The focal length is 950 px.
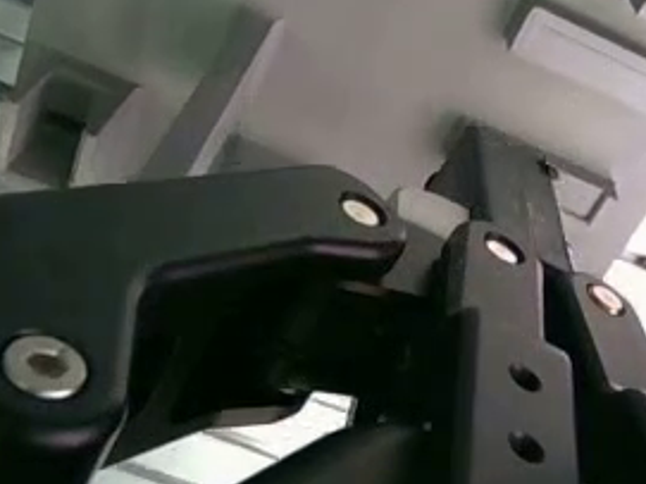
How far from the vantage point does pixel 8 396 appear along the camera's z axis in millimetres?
73

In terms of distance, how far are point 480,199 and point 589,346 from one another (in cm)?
3.6

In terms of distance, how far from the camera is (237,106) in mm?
279

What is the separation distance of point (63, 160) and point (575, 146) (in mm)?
169

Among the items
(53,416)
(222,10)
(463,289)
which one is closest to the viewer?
(53,416)

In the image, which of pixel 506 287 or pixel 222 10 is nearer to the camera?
pixel 506 287

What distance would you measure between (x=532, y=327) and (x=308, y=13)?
0.211 m

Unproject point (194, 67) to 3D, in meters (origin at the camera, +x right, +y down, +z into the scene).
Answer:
(-0.042, -0.058, 0.320)

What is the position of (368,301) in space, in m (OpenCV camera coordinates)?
(0.006, 0.007, 0.115)

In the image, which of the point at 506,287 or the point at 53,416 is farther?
the point at 506,287

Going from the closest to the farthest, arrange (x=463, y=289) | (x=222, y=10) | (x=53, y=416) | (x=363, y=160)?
(x=53, y=416), (x=463, y=289), (x=222, y=10), (x=363, y=160)

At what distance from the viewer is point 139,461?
17.19 inches

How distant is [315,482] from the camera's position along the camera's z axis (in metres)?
0.082

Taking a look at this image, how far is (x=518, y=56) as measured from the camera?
28.9 centimetres

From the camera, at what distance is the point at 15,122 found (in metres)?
0.299

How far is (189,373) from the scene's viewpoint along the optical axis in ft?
0.357

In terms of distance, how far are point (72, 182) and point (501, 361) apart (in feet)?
0.761

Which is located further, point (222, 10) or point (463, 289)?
point (222, 10)

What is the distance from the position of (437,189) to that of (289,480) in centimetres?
9.0

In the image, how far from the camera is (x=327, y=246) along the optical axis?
0.360 ft

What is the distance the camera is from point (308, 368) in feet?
0.375

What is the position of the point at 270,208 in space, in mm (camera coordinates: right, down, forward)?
(-6, -4, 111)

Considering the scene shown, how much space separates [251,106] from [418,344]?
8.66 inches
